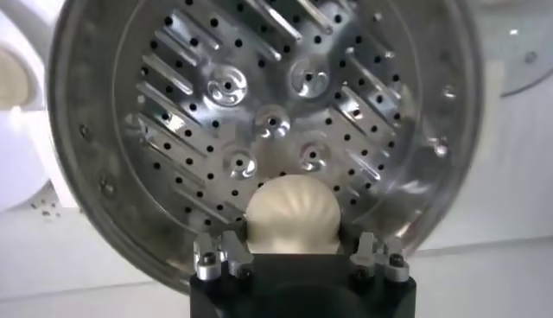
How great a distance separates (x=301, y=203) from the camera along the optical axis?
229 millimetres

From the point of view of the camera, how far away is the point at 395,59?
0.253m

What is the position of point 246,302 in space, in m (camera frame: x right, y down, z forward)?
(-0.015, 0.063, 0.125)

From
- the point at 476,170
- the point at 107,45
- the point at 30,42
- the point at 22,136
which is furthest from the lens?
the point at 476,170

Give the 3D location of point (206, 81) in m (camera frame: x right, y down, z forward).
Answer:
(-0.064, -0.070, 0.250)

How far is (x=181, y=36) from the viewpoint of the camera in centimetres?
23.6

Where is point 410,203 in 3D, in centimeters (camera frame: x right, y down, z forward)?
(11.6, 3.8, 25.0)

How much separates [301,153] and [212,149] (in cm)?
8.5

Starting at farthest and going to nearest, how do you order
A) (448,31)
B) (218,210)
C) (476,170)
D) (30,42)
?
(476,170) > (30,42) > (218,210) > (448,31)

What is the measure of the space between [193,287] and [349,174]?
0.192 meters

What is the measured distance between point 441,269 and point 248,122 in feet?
1.396

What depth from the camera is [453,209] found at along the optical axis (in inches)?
19.39

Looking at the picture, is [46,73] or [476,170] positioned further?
[476,170]

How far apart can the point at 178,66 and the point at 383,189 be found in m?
0.229

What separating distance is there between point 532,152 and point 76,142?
61.9cm

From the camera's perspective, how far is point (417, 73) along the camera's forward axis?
0.255m

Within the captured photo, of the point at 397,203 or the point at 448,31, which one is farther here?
the point at 397,203

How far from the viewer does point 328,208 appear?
234 mm

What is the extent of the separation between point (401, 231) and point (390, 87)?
0.129 metres

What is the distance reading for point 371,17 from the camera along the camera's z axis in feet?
0.788

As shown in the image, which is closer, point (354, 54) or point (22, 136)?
point (354, 54)

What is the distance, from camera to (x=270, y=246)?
22.5cm

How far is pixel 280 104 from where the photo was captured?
26.1 centimetres
